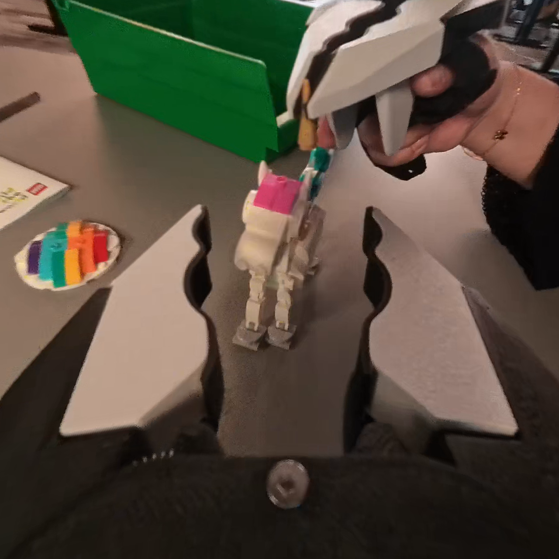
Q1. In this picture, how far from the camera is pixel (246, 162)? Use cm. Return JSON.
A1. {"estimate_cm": 34.9}

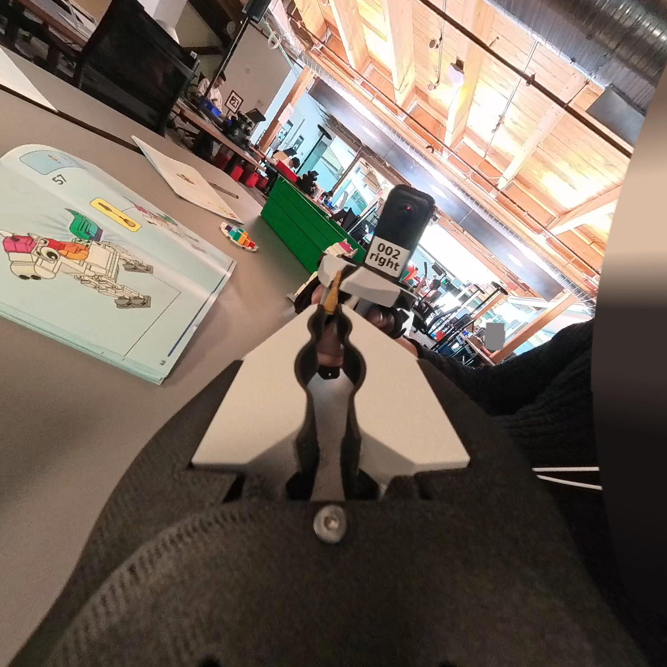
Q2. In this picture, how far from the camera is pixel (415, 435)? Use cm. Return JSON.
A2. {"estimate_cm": 7.0}

